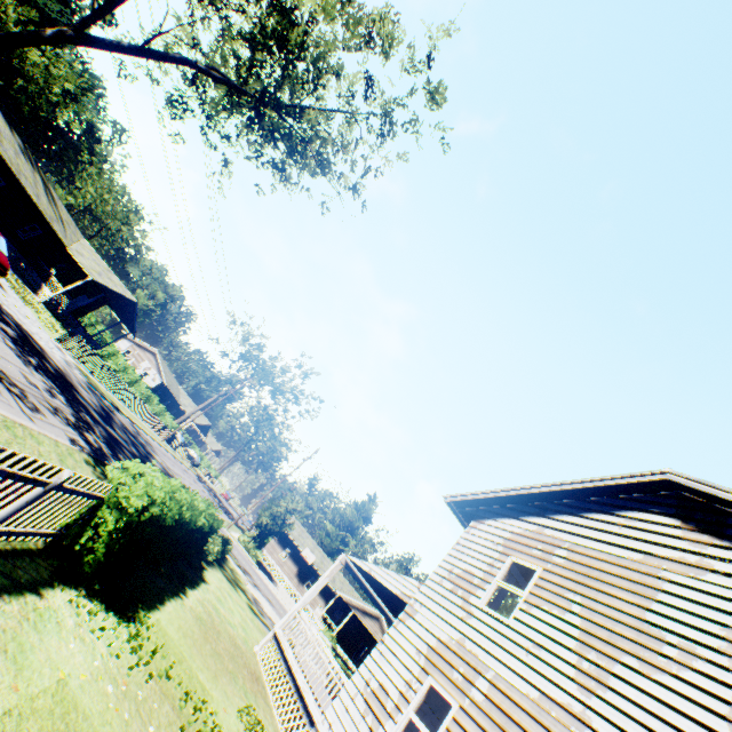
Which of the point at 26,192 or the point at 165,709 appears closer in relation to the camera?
the point at 165,709

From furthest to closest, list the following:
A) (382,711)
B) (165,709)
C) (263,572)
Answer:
(263,572), (382,711), (165,709)

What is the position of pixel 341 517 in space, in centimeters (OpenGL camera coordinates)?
(-425, -2622, -6331)

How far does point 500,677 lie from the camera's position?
7.52 m

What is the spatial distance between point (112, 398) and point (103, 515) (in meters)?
26.3

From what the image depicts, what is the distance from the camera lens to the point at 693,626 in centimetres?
637

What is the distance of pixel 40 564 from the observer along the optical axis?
5.63 metres

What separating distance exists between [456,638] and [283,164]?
2555 cm

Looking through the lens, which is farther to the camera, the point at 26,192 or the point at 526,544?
the point at 26,192

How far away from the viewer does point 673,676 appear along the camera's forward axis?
5977 millimetres

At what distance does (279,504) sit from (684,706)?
36.3m

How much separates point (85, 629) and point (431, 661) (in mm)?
7308

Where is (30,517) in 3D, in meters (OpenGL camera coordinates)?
(-4.75, -2.14, -5.18)

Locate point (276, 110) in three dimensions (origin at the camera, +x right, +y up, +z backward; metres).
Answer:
(-4.62, 13.15, -18.83)

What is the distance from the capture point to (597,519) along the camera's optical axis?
932 cm

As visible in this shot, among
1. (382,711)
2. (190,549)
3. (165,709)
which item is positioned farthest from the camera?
(190,549)

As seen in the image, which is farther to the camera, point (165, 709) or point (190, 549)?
point (190, 549)

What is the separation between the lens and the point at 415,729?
1007 centimetres

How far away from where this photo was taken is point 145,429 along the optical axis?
33.4 meters

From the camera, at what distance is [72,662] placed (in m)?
4.76

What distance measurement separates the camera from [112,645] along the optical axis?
5793 mm

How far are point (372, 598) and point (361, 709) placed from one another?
6.72 m

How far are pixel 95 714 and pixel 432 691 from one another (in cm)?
933
